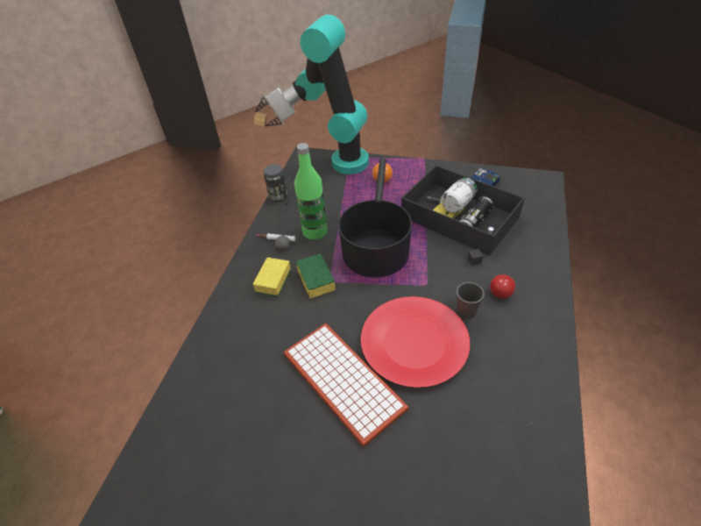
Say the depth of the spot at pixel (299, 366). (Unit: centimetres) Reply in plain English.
I'd say 114 centimeters.
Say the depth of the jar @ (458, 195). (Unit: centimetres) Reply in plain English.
I'd say 141 centimeters.
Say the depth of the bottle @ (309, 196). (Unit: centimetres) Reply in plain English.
I'd say 134 centimeters.
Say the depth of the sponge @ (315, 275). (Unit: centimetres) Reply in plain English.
I'd say 130 centimeters.
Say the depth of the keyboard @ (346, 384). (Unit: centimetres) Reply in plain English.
I'd say 110 centimeters.
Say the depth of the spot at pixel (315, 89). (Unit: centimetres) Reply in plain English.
I'd say 164 centimeters.
